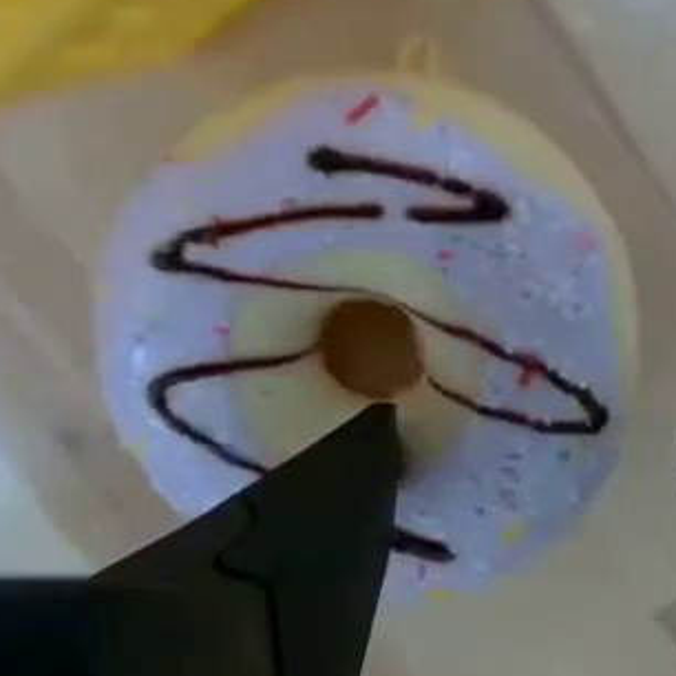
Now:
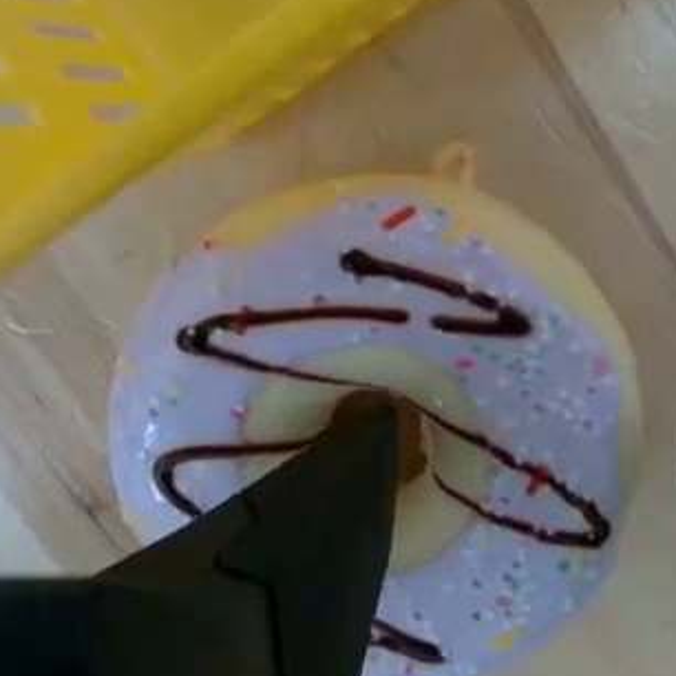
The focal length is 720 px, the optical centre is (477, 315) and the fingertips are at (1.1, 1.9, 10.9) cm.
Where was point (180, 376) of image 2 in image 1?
[158, 297]
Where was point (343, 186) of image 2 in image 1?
[303, 84]
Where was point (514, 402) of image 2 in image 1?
[498, 290]
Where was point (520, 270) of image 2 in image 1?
[492, 151]
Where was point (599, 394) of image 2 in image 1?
[586, 275]
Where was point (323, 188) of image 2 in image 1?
[283, 88]
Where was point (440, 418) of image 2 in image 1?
[425, 314]
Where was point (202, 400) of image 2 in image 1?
[184, 320]
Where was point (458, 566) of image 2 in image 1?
[458, 463]
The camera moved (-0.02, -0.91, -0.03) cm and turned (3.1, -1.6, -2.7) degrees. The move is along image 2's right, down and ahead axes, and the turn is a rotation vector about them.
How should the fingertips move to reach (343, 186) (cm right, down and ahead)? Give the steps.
In image 1: (303, 84)
Lens distortion: small
With the camera's turn undone = (303, 84) rotated by (-3.1, 1.6, 2.7) degrees = (337, 120)
Shift in y = 120 − 186 = -66 px
Pixels from centre = 120 − 315 = -195 px
Depth = (focal length × move down − pixels from centre × move ahead) / shift = (720 × (-0.91) − (-195) × (-0.03)) / (-66) = (-655.2 − 5.85) / (-66) = -661.05 / (-66) = 10.0 cm
Right of the camera = (x − centre x) × depth / focal length = (343 − 477) × 10.0 / 720 = -1.9 cm
Down from the camera = (y − centre y) × depth / focal length = (186 − 315) × 10.0 / 720 = -1.8 cm
Offset = (right, down, depth) − fingertips = (-1.9, -1.8, 10.0) − (1.1, 1.9, 10.9) = (-3.0, -3.7, -0.9) cm
Would the fingertips close on that exact spot? no
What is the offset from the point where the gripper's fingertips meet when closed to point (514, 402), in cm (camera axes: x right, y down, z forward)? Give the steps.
In image 1: (498, 290)
Lens distortion: small
With the camera's turn undone = (498, 290) rotated by (-3.1, 1.6, 2.7) degrees = (518, 330)
Shift in y = 330 − 402 = -72 px
Pixels from centre = 330 − 315 = 15 px
Depth = (focal length × move down − pixels from centre × move ahead) / shift = (720 × (-0.91) − 15 × (-0.03)) / (-72) = (-655.2 − (-0.45)) / (-72) = -654.75 / (-72) = 9.1 cm
Right of the camera = (x − centre x) × depth / focal length = (514 − 477) × 9.1 / 720 = 0.5 cm
Down from the camera = (y − centre y) × depth / focal length = (402 − 315) × 9.1 / 720 = 1.1 cm
Offset = (right, down, depth) − fingertips = (0.5, 1.1, 9.1) − (1.1, 1.9, 10.9) = (-0.6, -0.8, -1.8) cm
Would the fingertips close on that exact spot? maybe
